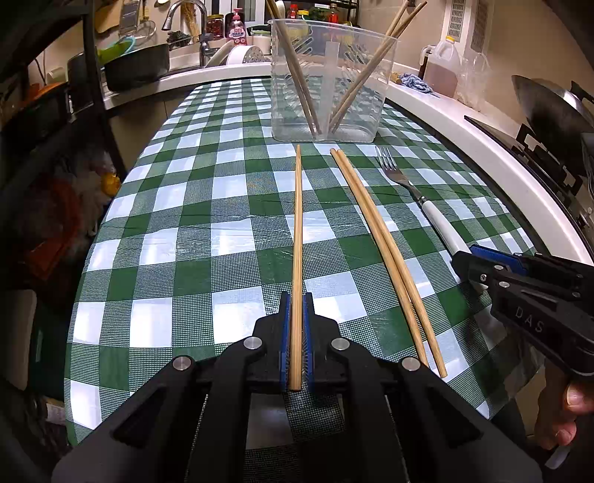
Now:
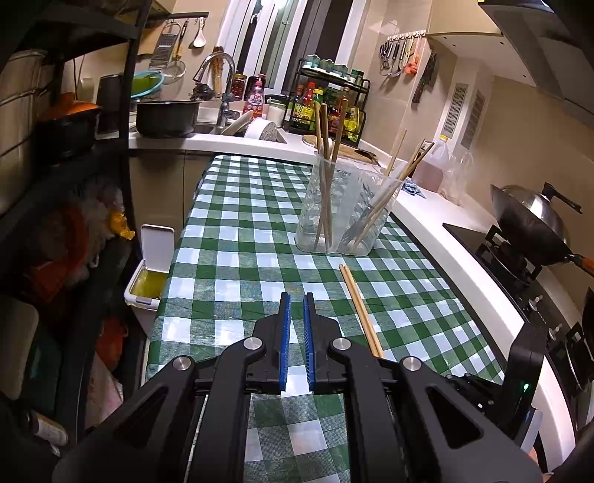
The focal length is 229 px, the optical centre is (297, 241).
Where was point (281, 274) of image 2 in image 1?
[245, 165]
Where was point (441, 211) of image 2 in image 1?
[460, 111]
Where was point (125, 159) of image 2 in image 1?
[105, 121]
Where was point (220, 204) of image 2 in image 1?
[188, 120]
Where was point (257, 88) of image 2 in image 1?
[236, 22]
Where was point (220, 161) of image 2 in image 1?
[197, 91]
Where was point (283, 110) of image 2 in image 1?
[268, 37]
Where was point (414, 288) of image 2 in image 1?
[441, 179]
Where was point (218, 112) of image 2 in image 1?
[199, 54]
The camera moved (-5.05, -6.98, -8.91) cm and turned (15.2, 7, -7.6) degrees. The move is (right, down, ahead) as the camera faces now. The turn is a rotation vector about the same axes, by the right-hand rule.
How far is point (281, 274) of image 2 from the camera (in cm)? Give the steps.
Match in image 1: (245, 165)
Lens distortion: small
Without the rotation = (245, 165) rotated by (-15.2, -7, 7.6) degrees = (225, 219)
Disparity in x = 225 − 281 = -56 px
Pixels from centre = 225 − 297 = -72 px
Depth = (focal length × move right − pixels from centre × move ahead) / disparity = (229 × (-5.05) − (-72) × (-8.91)) / (-56) = (-1156.45 − 641.52) / (-56) = -1797.97 / (-56) = 32.1 cm
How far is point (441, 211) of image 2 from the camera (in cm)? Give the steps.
Match in image 1: (460, 111)
Lens distortion: too large to triangulate
Depth by eye ≈ 61.7 cm
